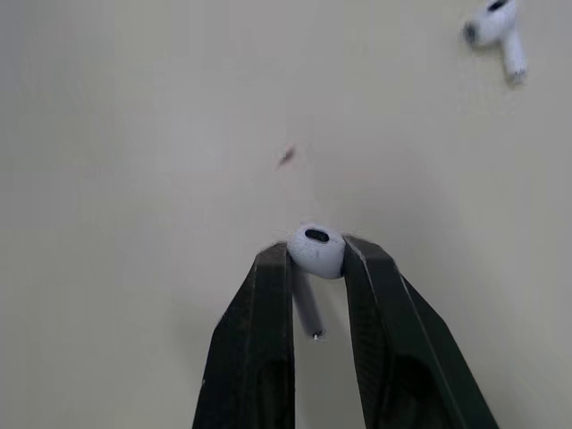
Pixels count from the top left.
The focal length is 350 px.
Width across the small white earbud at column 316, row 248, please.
About 1.5 cm
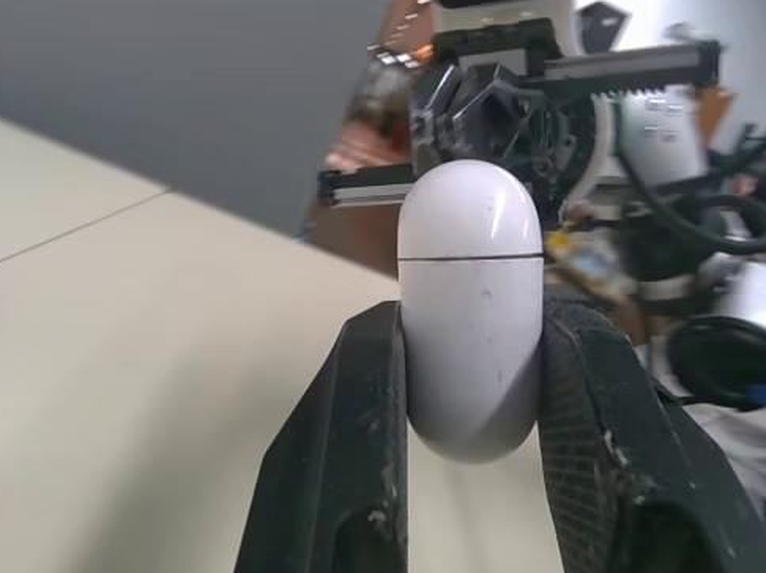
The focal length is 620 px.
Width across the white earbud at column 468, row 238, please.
About 1.9 cm
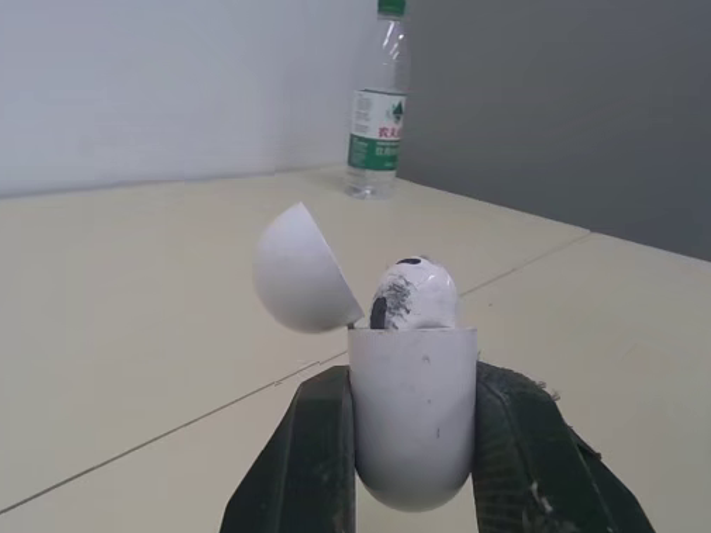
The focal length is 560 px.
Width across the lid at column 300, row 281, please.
About 1.4 cm
